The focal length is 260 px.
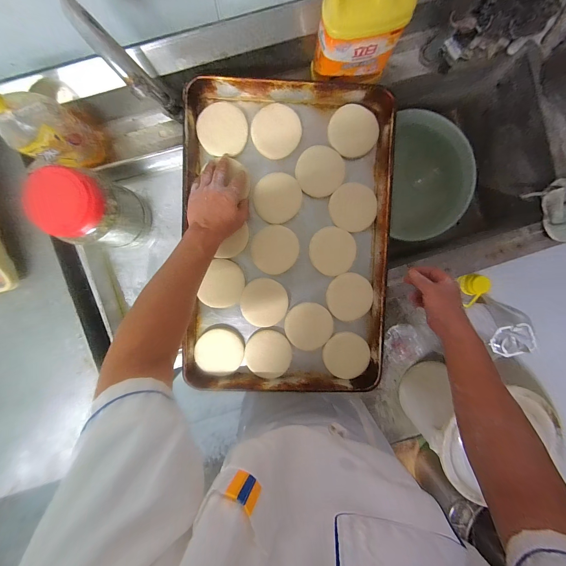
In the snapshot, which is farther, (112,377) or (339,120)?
(339,120)

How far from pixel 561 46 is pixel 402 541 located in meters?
0.97

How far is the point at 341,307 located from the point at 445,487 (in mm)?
1590

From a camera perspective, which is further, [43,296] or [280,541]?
[43,296]

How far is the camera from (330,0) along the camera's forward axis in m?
0.41

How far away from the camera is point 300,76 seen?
1.949 ft

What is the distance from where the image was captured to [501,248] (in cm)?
63.8

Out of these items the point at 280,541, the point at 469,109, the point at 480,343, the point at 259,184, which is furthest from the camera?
the point at 469,109

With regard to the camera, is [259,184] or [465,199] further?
[465,199]

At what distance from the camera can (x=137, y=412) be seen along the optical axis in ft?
0.84

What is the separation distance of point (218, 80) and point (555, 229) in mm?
847

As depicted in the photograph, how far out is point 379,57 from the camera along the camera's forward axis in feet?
1.67

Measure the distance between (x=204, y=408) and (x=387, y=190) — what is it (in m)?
1.45

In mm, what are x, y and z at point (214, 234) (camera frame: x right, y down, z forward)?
(-116, -82, 436)

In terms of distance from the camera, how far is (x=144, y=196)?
575 mm

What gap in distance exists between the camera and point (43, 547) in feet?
0.58

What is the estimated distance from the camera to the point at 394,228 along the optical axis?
0.91 meters

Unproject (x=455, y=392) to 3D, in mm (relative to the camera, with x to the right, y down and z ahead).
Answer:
(291, 185, 439)

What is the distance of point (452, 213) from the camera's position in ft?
2.55

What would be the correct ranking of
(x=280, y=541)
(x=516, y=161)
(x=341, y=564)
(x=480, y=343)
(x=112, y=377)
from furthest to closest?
(x=516, y=161), (x=480, y=343), (x=112, y=377), (x=280, y=541), (x=341, y=564)

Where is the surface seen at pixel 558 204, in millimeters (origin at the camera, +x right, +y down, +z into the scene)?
(670, -190, 631)

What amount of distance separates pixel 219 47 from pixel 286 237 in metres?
0.38

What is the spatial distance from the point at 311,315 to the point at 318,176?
0.956 feet
